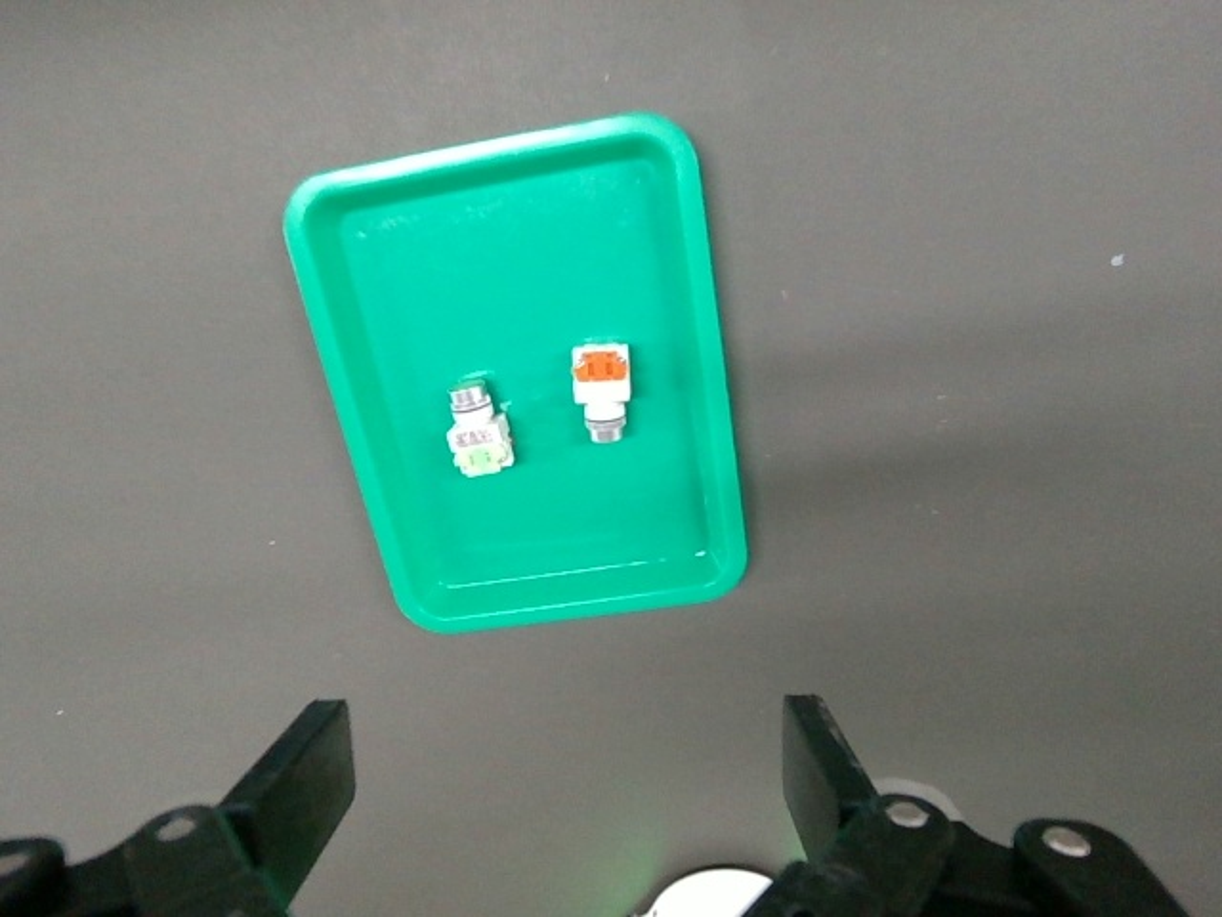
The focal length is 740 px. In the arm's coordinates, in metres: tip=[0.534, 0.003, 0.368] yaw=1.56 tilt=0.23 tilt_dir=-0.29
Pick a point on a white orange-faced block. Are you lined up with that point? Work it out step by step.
White orange-faced block: pixel (600, 383)
Where the gripper would land: (636, 390)
Gap right in the image ≈ -0.022 m
Gap up in the image ≈ 0.012 m
Image right, in the arm's axes = (cos(yaw), sin(yaw)) = (cos(1.56), sin(1.56)) = (0.011, 1.000)
Image up, in the arm's axes = (-sin(yaw), cos(yaw)) = (-1.000, 0.011)
Move = gap right × image right + gap up × image up = -0.022 × (0.011, 1.000) + 0.012 × (-1.000, 0.011) = (-0.012, -0.022) m
New position = tip + move = (0.534, 0.003) + (-0.012, -0.022) = (0.522, -0.019) m
Distance to move = √((-0.012)² + (-0.022)²) = 0.025 m
Lined up (within 0.02 m)? 0.025 ≥ 0.02, so no
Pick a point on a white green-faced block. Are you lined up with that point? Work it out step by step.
White green-faced block: pixel (480, 436)
Where the gripper would land: (636, 390)
Gap right in the image ≈ -0.106 m
Gap up in the image ≈ -0.025 m
Image right, in the arm's axes = (cos(yaw), sin(yaw)) = (cos(1.56), sin(1.56)) = (0.011, 1.000)
Image up, in the arm's axes = (-sin(yaw), cos(yaw)) = (-1.000, 0.011)
Move = gap right × image right + gap up × image up = -0.106 × (0.011, 1.000) + (-0.025) × (-1.000, 0.011) = (0.024, -0.106) m
New position = tip + move = (0.534, 0.003) + (0.024, -0.106) = (0.558, -0.103) m
Distance to move = √(0.024² + (-0.106)²) = 0.109 m
Lined up (within 0.02 m)? 0.109 ≥ 0.02, so no
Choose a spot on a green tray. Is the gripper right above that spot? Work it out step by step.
Green tray: pixel (573, 249)
Where the gripper would land: (636, 390)
Gap right in the image ≈ -0.040 m
Gap up in the image ≈ 0.096 m
Image right, in the arm's axes = (cos(yaw), sin(yaw)) = (cos(1.56), sin(1.56)) = (0.011, 1.000)
Image up, in the arm's axes = (-sin(yaw), cos(yaw)) = (-1.000, 0.011)
Move = gap right × image right + gap up × image up = -0.040 × (0.011, 1.000) + 0.096 × (-1.000, 0.011) = (-0.096, -0.039) m
New position = tip + move = (0.534, 0.003) + (-0.096, -0.039) = (0.438, -0.036) m
Distance to move = √((-0.096)² + (-0.039)²) = 0.104 m
Lined up (within 0.02 m)? 0.104 ≥ 0.02, so no
